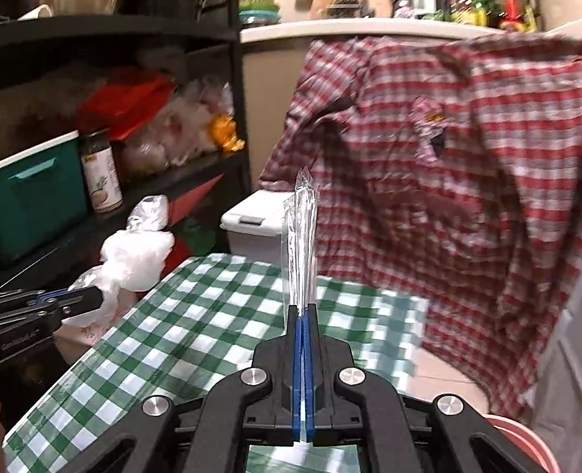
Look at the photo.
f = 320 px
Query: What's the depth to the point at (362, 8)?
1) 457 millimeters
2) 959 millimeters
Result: 2) 959 millimeters
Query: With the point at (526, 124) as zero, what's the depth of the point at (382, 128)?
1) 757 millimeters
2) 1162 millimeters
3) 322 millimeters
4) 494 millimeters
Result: 3) 322 millimeters
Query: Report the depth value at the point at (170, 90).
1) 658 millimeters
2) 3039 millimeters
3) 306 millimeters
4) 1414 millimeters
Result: 1) 658 millimeters
